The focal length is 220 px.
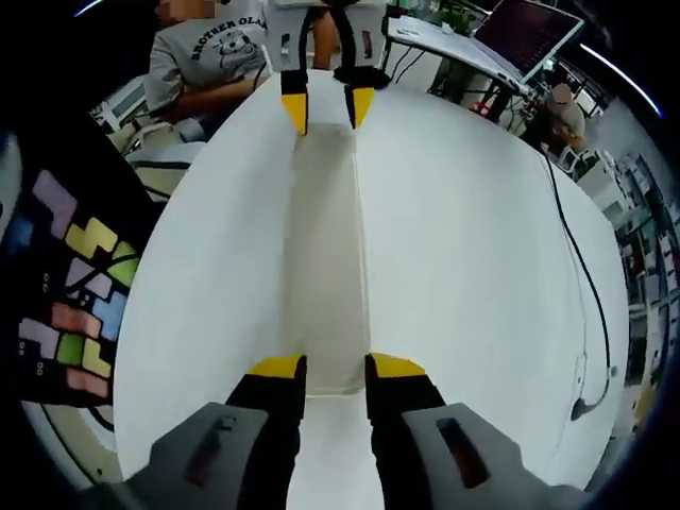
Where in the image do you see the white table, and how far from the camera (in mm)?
(457, 244), 195 mm

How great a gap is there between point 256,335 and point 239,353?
20mm

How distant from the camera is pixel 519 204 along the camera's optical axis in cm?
23.3

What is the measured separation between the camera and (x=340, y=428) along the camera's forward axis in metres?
0.127

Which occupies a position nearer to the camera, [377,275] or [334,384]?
[334,384]

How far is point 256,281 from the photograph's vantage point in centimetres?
16.5

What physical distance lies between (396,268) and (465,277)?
0.070 metres

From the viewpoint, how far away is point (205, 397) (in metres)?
0.124

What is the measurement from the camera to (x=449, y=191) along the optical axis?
22.0 cm

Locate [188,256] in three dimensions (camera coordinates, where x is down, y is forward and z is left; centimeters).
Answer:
(0.2, 16.6, 13.1)

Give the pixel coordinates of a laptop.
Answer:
[526,32]

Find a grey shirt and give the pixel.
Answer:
(206, 58)

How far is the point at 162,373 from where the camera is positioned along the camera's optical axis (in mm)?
124

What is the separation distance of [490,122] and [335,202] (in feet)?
1.378

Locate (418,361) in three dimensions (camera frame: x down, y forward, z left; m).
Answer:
(0.083, 0.152, -0.062)

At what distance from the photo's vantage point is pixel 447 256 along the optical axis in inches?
7.42

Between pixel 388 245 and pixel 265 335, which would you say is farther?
pixel 388 245

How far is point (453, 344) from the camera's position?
0.518 feet

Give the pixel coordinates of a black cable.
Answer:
(590,281)

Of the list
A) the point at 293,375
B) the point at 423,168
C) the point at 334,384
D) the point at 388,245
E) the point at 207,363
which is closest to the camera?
the point at 293,375

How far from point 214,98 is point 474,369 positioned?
2.364 ft
